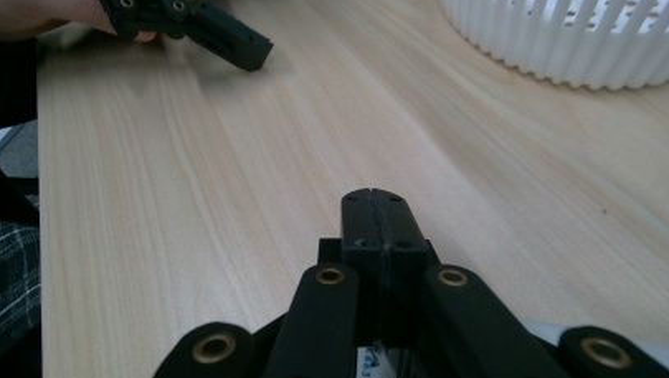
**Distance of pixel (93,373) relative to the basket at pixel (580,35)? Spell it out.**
twenty-three centimetres

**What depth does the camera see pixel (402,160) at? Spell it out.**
sixteen centimetres

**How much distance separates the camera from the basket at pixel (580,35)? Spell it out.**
fourteen centimetres

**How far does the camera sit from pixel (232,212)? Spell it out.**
seventeen centimetres

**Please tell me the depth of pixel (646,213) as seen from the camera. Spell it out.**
thirteen centimetres

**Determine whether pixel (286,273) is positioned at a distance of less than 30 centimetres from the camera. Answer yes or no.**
yes

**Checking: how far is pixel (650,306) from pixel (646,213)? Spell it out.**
three centimetres

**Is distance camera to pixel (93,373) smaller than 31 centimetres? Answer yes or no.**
yes

